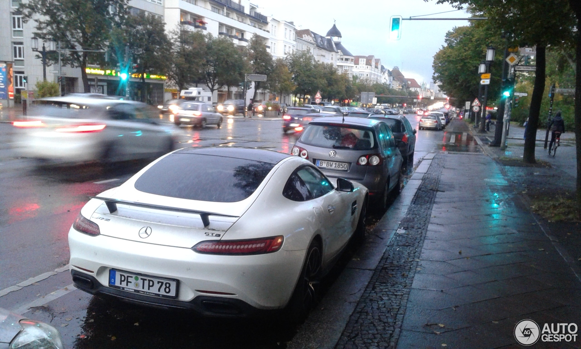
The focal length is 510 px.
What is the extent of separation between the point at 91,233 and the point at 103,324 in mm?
800

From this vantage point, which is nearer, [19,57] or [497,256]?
[497,256]

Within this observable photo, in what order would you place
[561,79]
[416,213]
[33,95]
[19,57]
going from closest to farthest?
[416,213] < [33,95] < [561,79] < [19,57]

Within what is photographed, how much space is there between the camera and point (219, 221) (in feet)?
12.2

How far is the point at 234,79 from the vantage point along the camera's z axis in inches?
2525

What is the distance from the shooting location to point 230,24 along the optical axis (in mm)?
78062

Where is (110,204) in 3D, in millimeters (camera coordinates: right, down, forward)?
(-1391, 234, 3947)

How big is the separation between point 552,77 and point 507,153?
3062 centimetres

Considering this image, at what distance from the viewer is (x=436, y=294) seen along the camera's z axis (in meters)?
5.08

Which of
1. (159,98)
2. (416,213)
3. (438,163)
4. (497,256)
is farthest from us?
(159,98)

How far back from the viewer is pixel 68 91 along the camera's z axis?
53844 millimetres

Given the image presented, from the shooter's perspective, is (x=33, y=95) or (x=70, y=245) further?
(x=33, y=95)

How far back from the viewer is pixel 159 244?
363 cm

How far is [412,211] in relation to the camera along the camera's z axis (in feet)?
31.0

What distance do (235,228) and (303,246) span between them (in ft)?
2.30

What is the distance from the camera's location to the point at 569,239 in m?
7.35

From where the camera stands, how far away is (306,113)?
98.9 feet

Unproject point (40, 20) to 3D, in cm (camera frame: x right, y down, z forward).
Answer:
(-2242, -1378, 4569)

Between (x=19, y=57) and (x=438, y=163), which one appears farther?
(x=19, y=57)

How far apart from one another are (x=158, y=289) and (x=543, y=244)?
18.6 ft

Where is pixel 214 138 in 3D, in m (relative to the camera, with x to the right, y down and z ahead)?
(-3.44, -1.60, 22.88)

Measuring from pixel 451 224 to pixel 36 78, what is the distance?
54603mm

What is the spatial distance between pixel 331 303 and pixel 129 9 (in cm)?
5310
